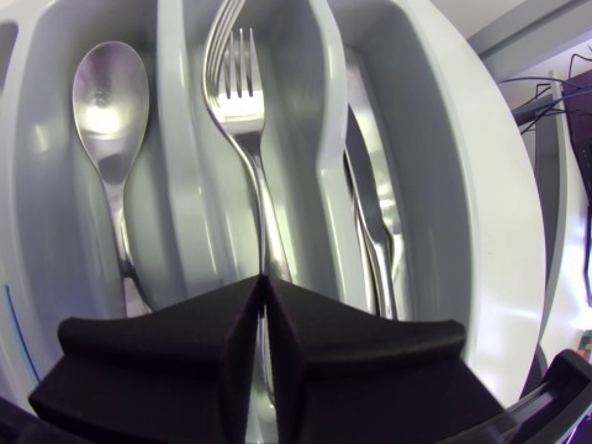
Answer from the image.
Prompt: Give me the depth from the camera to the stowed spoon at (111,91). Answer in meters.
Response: 0.096m

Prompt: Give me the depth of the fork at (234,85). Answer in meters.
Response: 0.118m

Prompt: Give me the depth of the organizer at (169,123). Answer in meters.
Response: 0.088m

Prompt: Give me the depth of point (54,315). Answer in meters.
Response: 0.096m

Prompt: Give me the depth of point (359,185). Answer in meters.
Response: 0.152m

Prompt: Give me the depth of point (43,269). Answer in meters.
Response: 0.096m

